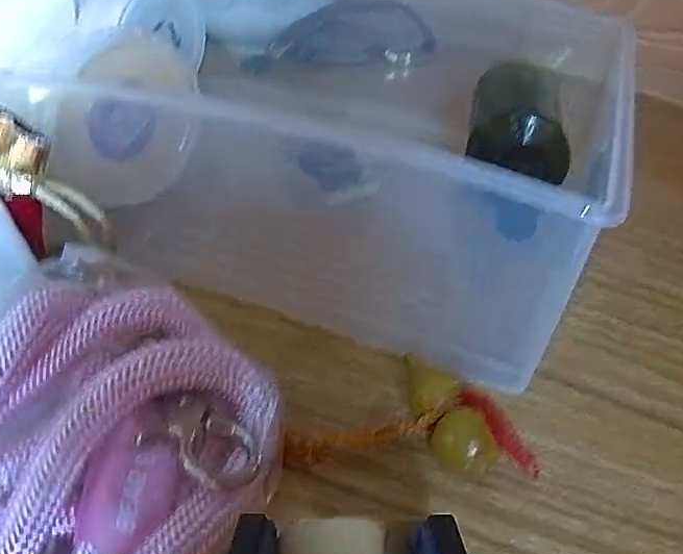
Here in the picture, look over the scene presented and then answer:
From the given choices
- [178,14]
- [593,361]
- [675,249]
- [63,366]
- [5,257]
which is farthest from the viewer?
[178,14]

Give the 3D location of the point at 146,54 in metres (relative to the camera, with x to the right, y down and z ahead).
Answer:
(-0.070, -0.083, 0.218)

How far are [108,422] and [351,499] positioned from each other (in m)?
0.07

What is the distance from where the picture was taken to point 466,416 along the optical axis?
15.9 cm

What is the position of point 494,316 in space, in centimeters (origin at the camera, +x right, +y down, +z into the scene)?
(4.1, 1.0, 16.8)

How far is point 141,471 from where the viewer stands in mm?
135

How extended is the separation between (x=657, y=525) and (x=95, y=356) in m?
0.15

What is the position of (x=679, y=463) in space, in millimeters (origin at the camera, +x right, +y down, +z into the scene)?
(102, 53, 168)

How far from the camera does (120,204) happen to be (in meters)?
0.20

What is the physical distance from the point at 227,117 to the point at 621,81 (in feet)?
0.41

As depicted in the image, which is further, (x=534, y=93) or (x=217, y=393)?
(x=534, y=93)

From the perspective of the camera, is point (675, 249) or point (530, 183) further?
point (675, 249)

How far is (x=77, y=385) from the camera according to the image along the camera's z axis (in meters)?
0.14

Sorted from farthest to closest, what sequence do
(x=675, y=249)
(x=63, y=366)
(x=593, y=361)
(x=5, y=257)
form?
(x=675, y=249), (x=593, y=361), (x=5, y=257), (x=63, y=366)

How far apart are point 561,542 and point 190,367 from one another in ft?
0.34

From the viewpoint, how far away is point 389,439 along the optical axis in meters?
0.17

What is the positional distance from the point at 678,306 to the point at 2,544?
0.754 feet

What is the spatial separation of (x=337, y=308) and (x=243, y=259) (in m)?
0.03

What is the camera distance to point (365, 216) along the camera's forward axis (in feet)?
0.54

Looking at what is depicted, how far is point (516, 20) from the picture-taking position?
257mm

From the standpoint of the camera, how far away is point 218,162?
0.559 ft

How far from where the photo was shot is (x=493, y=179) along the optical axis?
13.9 centimetres
